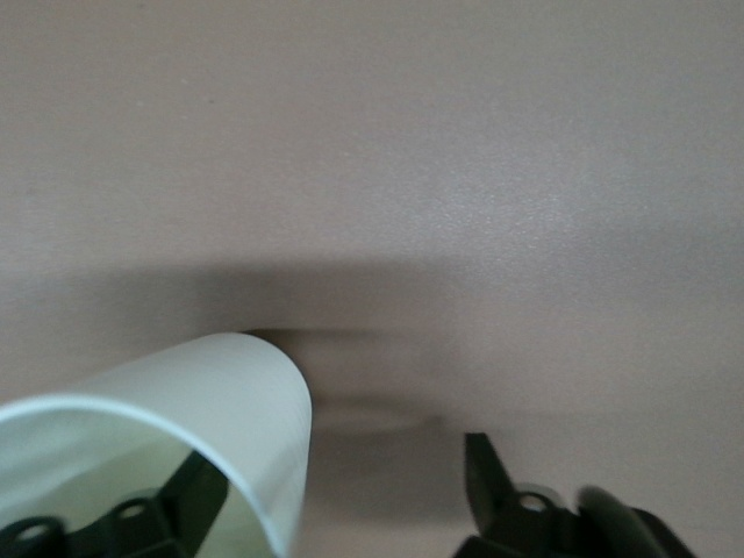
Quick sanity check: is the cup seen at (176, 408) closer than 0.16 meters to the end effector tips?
Yes
